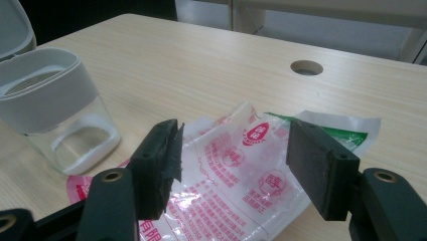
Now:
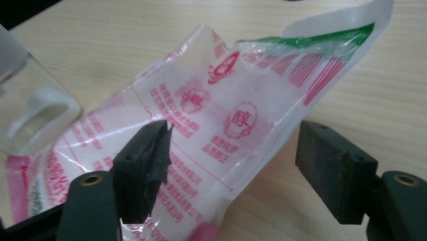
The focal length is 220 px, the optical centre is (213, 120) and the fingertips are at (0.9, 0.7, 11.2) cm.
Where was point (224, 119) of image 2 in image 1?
[259, 178]
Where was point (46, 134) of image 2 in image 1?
[90, 157]
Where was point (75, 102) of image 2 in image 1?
[116, 132]
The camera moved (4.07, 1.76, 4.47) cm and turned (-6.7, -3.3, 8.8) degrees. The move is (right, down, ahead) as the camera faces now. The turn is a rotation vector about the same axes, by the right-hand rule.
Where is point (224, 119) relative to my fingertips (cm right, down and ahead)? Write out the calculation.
Same point in image 1: (259, 178)
Lens distortion: small
With the camera's turn undone = (259, 178) rotated by (6.7, 3.3, -8.8) degrees = (278, 143)
Parallax in x = 278 − 224 = 54 px
Pixels from centre = 278 − 213 = 65 px
Depth = (focal length × move right − pixels from centre × move ahead) / parallax = (220 × 4.07 − 65 × 4.47) / 54 = (895.4 − 290.55) / 54 = 604.85 / 54 = 11.2 cm
Right of the camera = (x − centre x) × depth / focal length = (224 − 213) × 11.2 / 220 = 0.6 cm
Down from the camera = (y − centre y) × depth / focal length = (119 − 120) × 11.2 / 220 = -0.1 cm
Offset = (right, down, depth) − fingertips = (0.6, -0.1, 11.2) − (0.9, 0.7, 11.2) = (-0.3, -0.8, 0.0) cm
If I closed now, would that point be between the fingertips? yes
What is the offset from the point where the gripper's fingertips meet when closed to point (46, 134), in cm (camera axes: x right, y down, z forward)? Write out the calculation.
Same point in image 1: (90, 157)
Lens distortion: small
With the camera's turn undone = (90, 157) rotated by (6.7, 3.3, -8.8) degrees = (113, 147)
Parallax in x = 113 − 46 = 67 px
Pixels from centre = 113 − 213 = -100 px
Depth = (focal length × move right − pixels from centre × move ahead) / parallax = (220 × 4.07 − (-100) × 4.47) / 67 = (895.4 − (-447)) / 67 = 1342.4 / 67 = 20.0 cm
Right of the camera = (x − centre x) × depth / focal length = (46 − 213) × 20.0 / 220 = -15.2 cm
Down from the camera = (y − centre y) × depth / focal length = (134 − 120) × 20.0 / 220 = 1.3 cm
Offset = (right, down, depth) − fingertips = (-15.2, 1.3, 20.0) − (0.9, 0.7, 11.2) = (-16.1, 0.6, 8.8) cm
If I closed now, would that point be between the fingertips? no
